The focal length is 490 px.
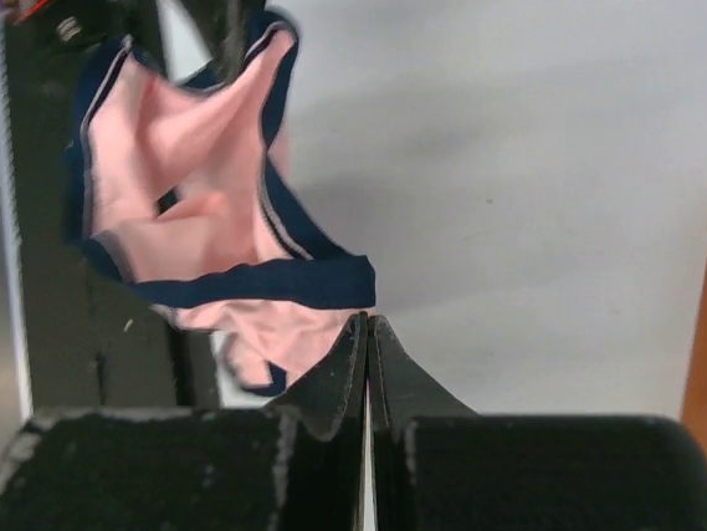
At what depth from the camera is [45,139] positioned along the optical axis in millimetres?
437

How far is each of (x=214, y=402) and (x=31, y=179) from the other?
0.254m

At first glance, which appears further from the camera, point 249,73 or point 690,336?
point 690,336

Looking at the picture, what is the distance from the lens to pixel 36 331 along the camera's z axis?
409 millimetres

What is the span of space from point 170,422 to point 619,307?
1.304ft

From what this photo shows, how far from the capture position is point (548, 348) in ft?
1.204

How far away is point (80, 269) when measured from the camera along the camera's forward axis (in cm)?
41.5

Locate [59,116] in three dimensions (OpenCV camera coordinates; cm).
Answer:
(-26.2, -13.3, 44.0)

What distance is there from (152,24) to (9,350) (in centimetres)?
31.1

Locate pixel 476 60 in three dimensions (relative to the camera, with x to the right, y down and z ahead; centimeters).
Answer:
(10.5, -17.5, 41.0)

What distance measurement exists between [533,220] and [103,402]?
0.375m

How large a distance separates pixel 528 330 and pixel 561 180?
12.4 cm

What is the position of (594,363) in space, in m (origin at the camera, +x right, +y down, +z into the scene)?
(0.184, 0.075, 0.362)

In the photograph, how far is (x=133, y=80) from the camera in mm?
238

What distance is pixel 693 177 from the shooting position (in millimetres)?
375

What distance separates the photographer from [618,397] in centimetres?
35.6

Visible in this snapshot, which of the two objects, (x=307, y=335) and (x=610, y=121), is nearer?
(x=307, y=335)

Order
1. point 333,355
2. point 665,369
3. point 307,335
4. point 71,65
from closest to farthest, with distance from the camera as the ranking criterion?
point 333,355, point 307,335, point 665,369, point 71,65

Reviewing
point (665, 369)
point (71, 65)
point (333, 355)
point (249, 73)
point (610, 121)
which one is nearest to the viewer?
point (333, 355)

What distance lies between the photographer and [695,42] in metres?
0.392

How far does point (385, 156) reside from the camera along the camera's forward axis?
1.329 ft

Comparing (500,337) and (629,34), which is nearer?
(500,337)

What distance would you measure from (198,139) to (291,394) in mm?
183
